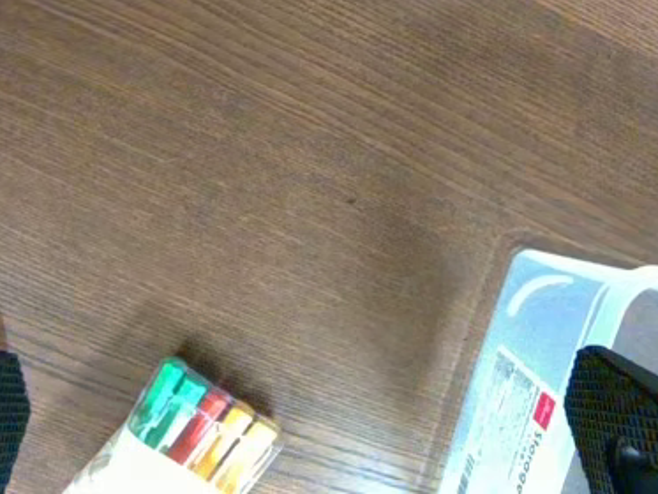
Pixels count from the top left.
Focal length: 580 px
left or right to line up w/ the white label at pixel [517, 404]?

right

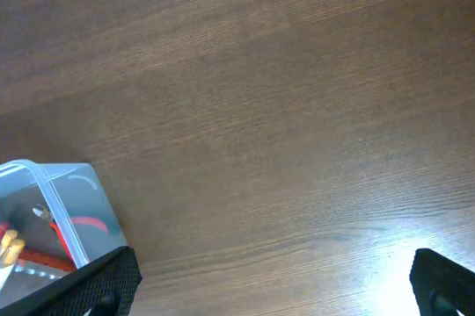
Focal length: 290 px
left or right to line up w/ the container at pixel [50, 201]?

left

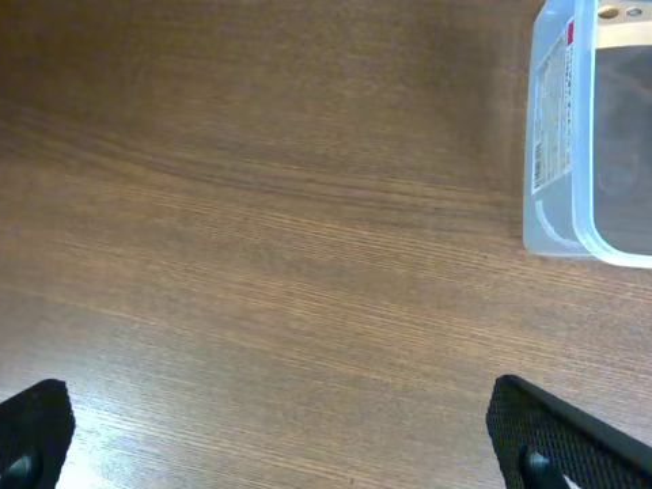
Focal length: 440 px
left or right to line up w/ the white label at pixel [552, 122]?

right

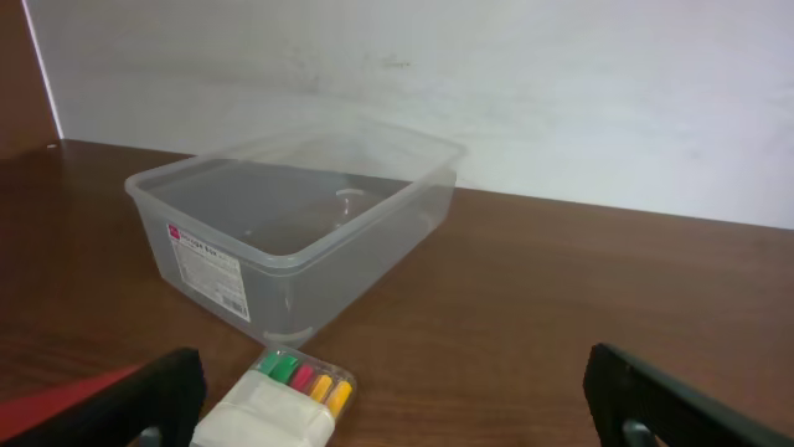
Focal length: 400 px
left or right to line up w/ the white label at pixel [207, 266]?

left

